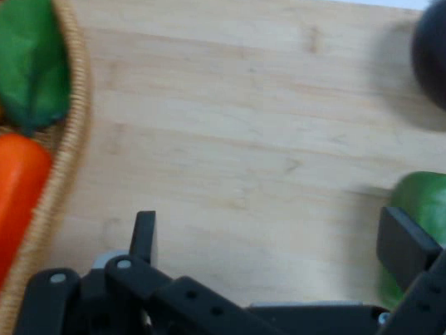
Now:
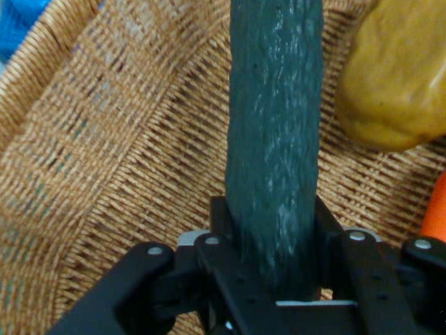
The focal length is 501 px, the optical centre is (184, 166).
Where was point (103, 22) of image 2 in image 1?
out of view
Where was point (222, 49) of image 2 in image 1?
out of view
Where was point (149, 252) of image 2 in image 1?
on the gripper
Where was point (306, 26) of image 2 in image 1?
out of view
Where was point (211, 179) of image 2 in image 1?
out of view
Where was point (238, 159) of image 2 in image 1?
out of view
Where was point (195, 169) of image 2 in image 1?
out of view
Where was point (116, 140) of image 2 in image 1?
out of view
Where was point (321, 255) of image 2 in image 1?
out of view
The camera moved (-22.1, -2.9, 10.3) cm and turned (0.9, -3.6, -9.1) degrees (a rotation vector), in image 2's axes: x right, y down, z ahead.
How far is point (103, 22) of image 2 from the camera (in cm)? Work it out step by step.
Match in image 1: out of view, so can't triangulate
Estimated depth ≈ 25.7 cm
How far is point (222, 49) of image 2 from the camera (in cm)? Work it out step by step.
Match in image 1: out of view, so can't triangulate
Estimated depth ≈ 29.5 cm
